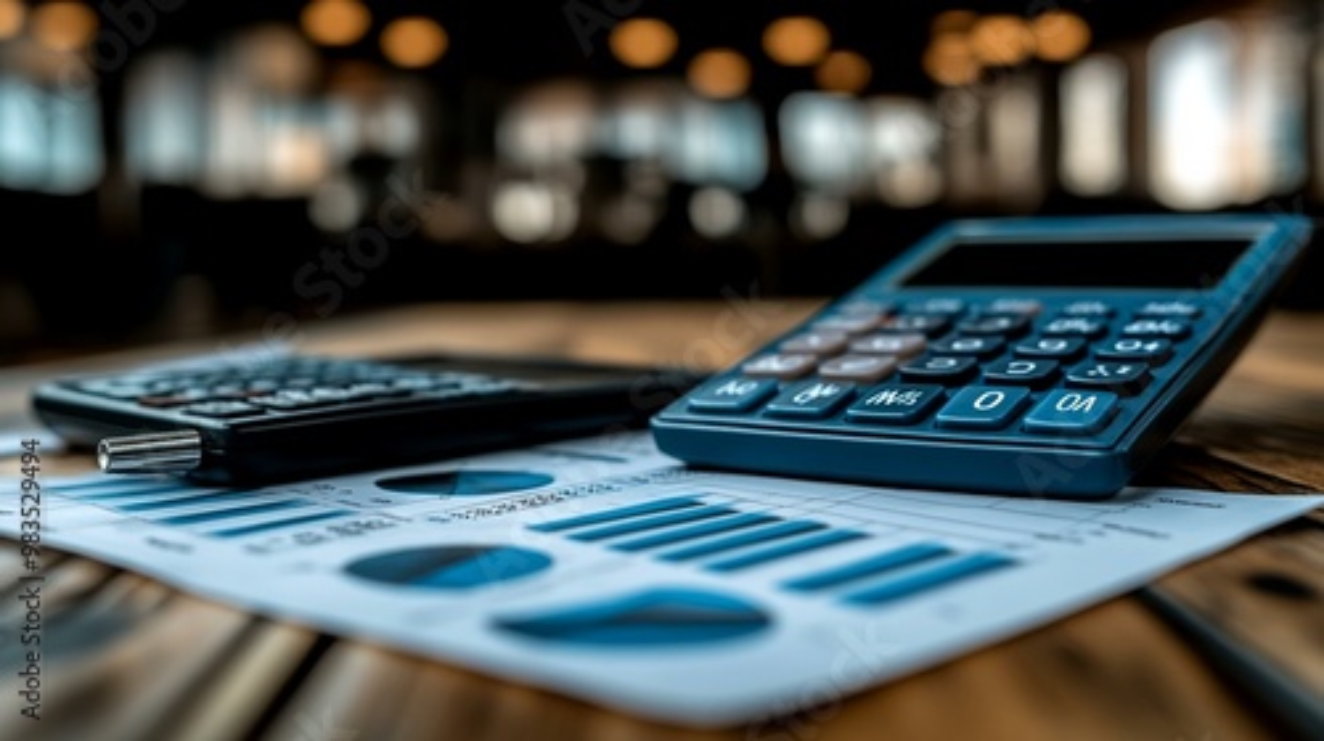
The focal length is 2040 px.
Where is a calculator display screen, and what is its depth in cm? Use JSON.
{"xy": [1081, 263], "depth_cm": 45.3}
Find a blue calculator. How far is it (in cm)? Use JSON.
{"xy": [1002, 358], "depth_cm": 40.0}
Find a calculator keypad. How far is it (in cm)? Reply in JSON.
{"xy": [965, 366], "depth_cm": 39.4}
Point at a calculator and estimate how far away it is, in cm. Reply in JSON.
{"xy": [340, 414], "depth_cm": 38.8}
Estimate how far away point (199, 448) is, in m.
0.370
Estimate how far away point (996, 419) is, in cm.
36.4
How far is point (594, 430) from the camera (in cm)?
44.6
